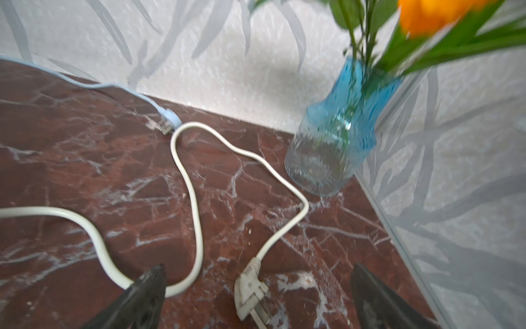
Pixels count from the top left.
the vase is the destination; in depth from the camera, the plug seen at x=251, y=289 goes farther
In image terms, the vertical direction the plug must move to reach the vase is up.
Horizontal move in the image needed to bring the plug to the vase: right.
